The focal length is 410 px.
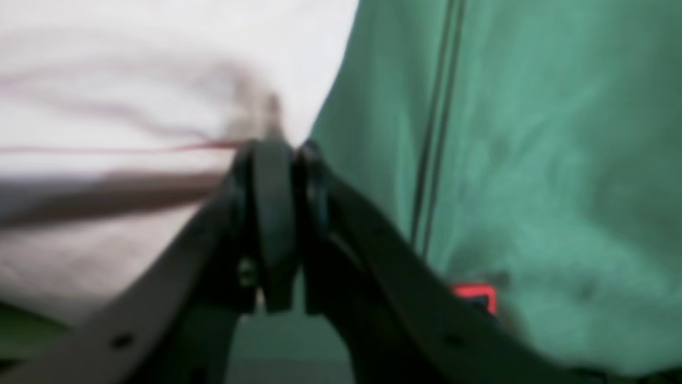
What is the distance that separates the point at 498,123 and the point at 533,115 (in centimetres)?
2.0

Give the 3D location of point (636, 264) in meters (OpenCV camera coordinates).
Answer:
(0.161, 0.040, 0.245)

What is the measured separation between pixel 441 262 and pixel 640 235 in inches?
4.42

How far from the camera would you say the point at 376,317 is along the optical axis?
72 mm

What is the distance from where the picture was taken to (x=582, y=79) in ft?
0.765

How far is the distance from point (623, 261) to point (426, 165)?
0.124 meters

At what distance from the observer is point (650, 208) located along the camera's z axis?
24.4 cm

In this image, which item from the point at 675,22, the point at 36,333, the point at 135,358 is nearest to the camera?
the point at 135,358

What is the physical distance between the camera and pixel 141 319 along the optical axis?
0.194ft

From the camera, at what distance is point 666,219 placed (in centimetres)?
24.6

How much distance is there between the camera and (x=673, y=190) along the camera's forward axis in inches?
9.66

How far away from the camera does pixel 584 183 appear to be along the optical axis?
0.776 ft

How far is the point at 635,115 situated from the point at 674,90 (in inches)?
1.03

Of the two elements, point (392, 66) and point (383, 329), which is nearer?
point (383, 329)

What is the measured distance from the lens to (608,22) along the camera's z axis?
0.768ft

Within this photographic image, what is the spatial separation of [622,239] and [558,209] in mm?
41

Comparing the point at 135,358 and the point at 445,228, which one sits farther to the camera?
the point at 445,228

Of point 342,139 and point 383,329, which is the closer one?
point 383,329

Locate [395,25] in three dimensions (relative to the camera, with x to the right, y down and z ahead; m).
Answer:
(0.027, -0.085, 0.215)

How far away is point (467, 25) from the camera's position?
0.725ft

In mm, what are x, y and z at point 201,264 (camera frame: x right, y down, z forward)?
(-26, 13, 73)

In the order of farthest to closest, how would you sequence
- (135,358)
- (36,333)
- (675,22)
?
(675,22), (36,333), (135,358)

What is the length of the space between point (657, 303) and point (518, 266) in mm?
84
